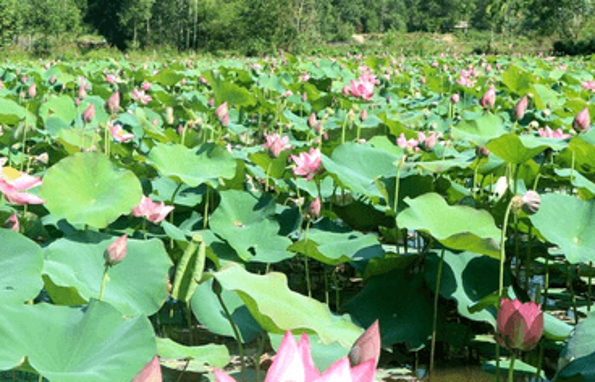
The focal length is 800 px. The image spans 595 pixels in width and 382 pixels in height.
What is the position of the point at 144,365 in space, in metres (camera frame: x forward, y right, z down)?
(1.03, -0.20, 0.22)

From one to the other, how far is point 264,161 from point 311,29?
82.0ft

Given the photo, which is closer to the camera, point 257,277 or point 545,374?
point 257,277

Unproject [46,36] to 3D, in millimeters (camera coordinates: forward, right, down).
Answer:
(29374, -9414, -5787)

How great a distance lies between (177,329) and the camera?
2.14 m

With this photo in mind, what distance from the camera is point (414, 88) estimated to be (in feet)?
22.4

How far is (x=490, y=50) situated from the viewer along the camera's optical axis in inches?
976

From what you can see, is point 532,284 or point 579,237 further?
point 532,284

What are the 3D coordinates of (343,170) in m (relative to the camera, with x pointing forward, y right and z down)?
(2.38, 0.13, -0.06)

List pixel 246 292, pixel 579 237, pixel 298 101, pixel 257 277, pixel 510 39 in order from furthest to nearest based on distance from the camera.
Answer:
pixel 510 39, pixel 298 101, pixel 579 237, pixel 257 277, pixel 246 292

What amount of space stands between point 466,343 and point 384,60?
8.36 meters

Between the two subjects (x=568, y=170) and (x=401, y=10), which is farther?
(x=401, y=10)

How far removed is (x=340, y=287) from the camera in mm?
2619

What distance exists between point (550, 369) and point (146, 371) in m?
1.25

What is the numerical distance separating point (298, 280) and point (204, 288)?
1.06 meters

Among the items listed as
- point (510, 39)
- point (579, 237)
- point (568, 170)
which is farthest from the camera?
point (510, 39)

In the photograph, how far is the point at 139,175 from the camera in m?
2.68

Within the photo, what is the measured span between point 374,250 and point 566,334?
1.69 feet

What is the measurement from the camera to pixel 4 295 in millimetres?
1300

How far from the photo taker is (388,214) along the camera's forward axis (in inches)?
91.0

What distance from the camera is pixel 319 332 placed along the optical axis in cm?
122

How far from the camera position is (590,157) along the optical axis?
7.74 ft

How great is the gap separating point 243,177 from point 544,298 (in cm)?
96
